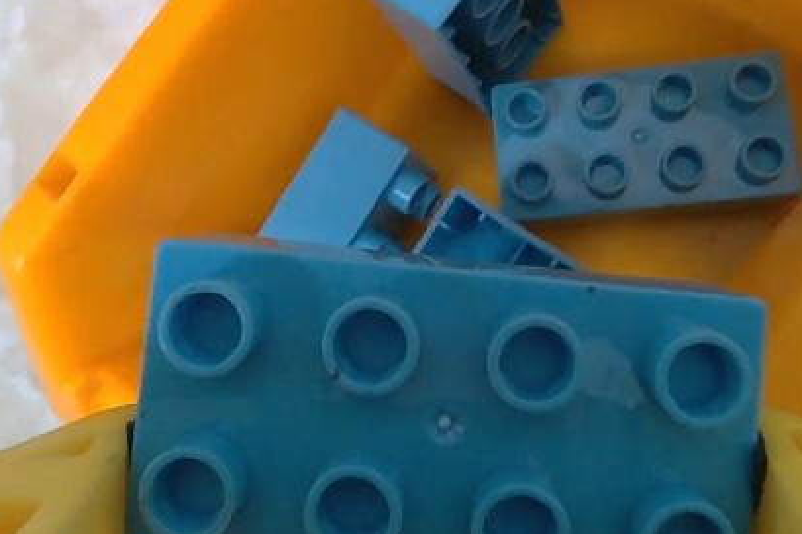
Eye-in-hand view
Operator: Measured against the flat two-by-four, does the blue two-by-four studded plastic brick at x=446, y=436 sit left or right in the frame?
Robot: left
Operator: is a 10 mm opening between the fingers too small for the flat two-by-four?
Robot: yes
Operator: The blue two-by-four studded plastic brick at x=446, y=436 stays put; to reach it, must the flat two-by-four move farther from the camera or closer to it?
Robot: closer
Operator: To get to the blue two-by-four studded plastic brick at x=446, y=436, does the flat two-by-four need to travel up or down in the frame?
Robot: down
